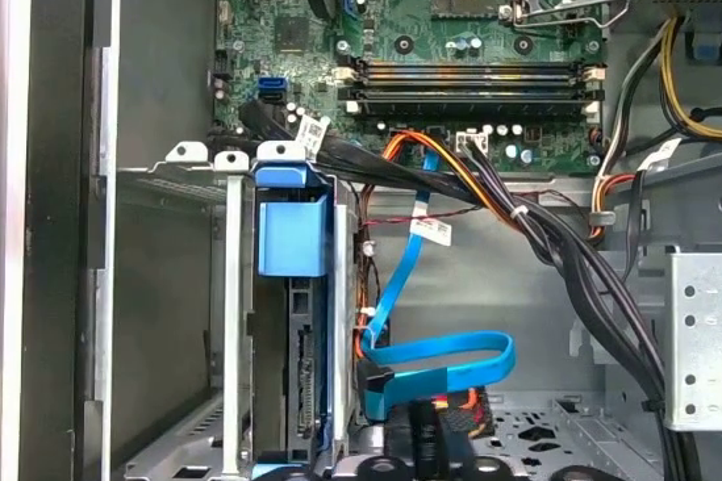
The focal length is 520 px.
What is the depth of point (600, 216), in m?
0.295
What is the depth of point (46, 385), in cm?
16.8
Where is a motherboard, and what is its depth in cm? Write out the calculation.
Pixel: (389, 41)
Endpoints: (217, 42), (602, 42)
Apparent size = 602 - 217 = 385 px
Actual size ≈ 24.3 cm
Depth = focal length · actual size / apparent size = 520 · 24.3 / 385 = 32.8 cm
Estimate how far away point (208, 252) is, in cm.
33.3
